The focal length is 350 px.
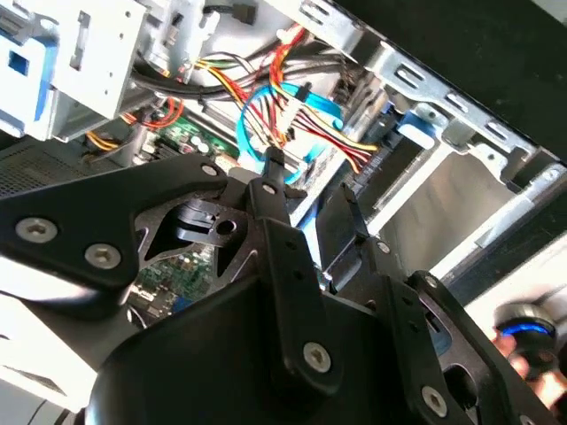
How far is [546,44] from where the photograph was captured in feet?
0.41

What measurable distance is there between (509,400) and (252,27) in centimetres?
30.1

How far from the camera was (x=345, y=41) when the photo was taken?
5.57 inches

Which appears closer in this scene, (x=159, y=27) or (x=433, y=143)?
(x=433, y=143)

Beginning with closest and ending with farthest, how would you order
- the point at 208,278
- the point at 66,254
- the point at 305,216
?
1. the point at 66,254
2. the point at 305,216
3. the point at 208,278

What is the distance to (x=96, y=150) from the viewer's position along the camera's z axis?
0.35 metres

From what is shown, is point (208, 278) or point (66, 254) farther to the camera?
point (208, 278)

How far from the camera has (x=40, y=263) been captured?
2.39 inches

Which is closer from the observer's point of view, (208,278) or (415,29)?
(415,29)

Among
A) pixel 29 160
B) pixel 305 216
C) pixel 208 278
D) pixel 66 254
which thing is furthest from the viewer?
pixel 208 278

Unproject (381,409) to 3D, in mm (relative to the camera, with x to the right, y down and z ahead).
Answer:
(20, 40, 69)

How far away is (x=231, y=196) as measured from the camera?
110 mm

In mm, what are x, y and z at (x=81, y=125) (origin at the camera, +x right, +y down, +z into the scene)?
(-128, -55, 222)

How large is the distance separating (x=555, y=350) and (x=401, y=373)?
1.361ft

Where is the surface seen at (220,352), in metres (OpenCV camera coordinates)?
(-0.011, 0.026, 0.064)

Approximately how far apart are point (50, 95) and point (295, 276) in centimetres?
18.0

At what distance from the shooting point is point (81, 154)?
14.18 inches

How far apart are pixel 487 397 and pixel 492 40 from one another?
0.12 m

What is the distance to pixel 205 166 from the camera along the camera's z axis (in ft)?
0.36

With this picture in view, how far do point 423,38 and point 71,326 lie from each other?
14.3 centimetres

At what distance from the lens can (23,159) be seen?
1.043 ft

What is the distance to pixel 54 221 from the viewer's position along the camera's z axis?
0.07 m

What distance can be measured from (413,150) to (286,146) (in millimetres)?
182
